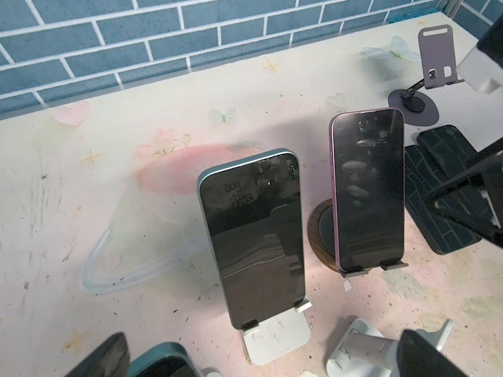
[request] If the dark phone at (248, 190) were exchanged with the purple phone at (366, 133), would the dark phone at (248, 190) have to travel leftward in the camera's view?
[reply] No.
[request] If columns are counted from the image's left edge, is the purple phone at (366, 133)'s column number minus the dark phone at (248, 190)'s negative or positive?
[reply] Positive.
